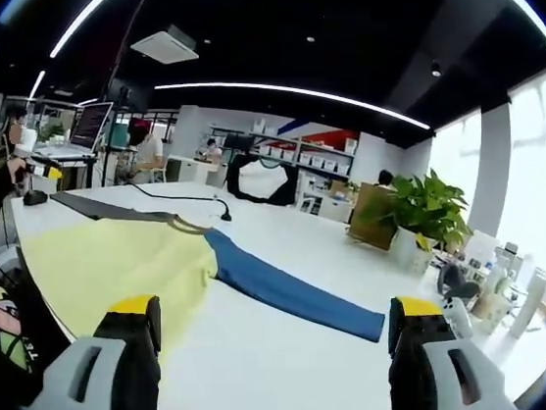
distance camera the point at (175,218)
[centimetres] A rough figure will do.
54
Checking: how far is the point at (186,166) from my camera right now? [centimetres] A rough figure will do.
355
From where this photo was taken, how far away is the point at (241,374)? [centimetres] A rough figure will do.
16
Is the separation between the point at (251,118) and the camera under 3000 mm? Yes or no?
No
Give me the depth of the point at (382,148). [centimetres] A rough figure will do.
475
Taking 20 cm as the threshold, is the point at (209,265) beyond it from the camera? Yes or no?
Yes
